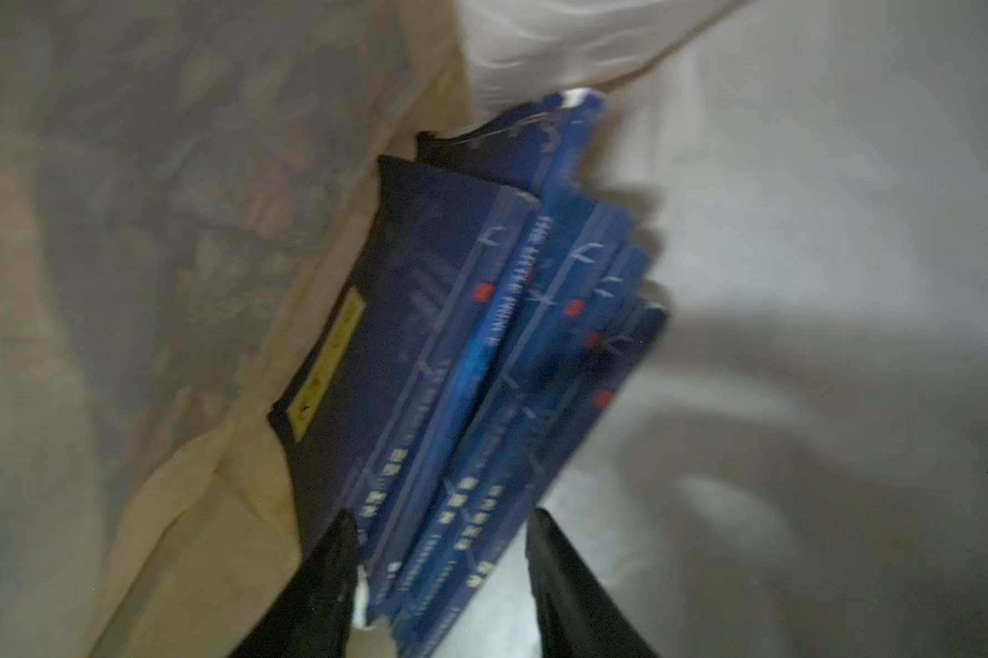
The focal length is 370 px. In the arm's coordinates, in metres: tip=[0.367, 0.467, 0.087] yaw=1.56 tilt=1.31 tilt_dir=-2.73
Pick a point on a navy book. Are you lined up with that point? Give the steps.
Navy book: pixel (351, 413)
Going straight down, the gripper lands at: (618, 555)
Offset right in the image: about -0.074 m
Offset up in the image: about 0.055 m
Image right, in the arm's axes = (cos(yaw), sin(yaw)) = (cos(1.56), sin(1.56)) = (0.011, 1.000)
Image up, in the arm's axes = (-sin(yaw), cos(yaw)) = (-1.000, 0.011)
Move = offset right * image right + offset up * image up = -0.074 * (0.011, 1.000) + 0.055 * (-1.000, 0.011) = (-0.056, -0.073) m
Target = tip + move = (0.367, 0.467) + (-0.056, -0.073) = (0.311, 0.394) m
Length of the move = sqrt((-0.056)^2 + (-0.073)^2) = 0.092 m
Lined up (within 0.02 m)? 0.092 >= 0.02, so no
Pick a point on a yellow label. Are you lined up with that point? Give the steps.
Yellow label: pixel (303, 407)
Going straight down, the gripper lands at: (618, 555)
Offset right in the image: about -0.127 m
Offset up in the image: about 0.075 m
Image right, in the arm's axes = (cos(yaw), sin(yaw)) = (cos(1.56), sin(1.56)) = (0.011, 1.000)
Image up, in the arm's axes = (-sin(yaw), cos(yaw)) = (-1.000, 0.011)
Move = offset right * image right + offset up * image up = -0.127 * (0.011, 1.000) + 0.075 * (-1.000, 0.011) = (-0.076, -0.126) m
Target = tip + move = (0.367, 0.467) + (-0.076, -0.126) = (0.291, 0.341) m
Length of the move = sqrt((-0.076)^2 + (-0.126)^2) = 0.147 m
Lined up (within 0.02 m)? 0.147 >= 0.02, so no
